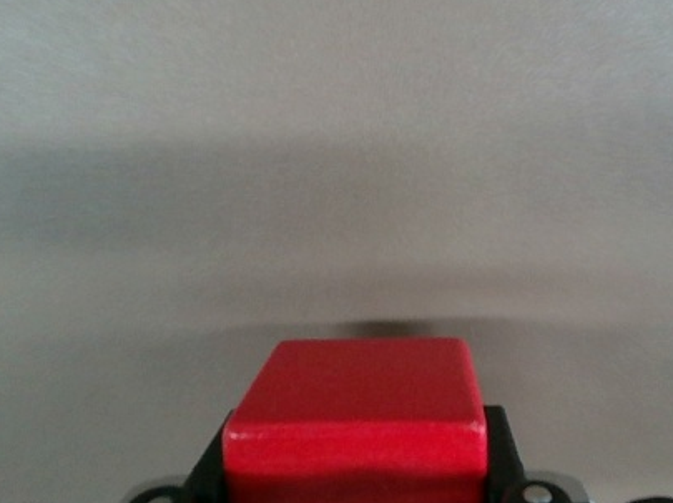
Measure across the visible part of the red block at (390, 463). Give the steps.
Physical span: about 4.9 cm
Edges: (225, 463), (486, 463)
Span in pixels = 486 - 225 = 261 px
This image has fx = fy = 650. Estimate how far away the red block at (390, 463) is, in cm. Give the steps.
Depth = focal length * physical span / span in pixels = 650 * 4.9 / 261 = 12.2 cm
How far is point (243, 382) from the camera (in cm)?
19.1
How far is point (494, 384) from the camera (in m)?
0.190
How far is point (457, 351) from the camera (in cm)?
15.6
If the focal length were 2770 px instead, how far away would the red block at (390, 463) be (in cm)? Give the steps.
Depth = focal length * physical span / span in pixels = 2770 * 4.9 / 261 = 52.0 cm
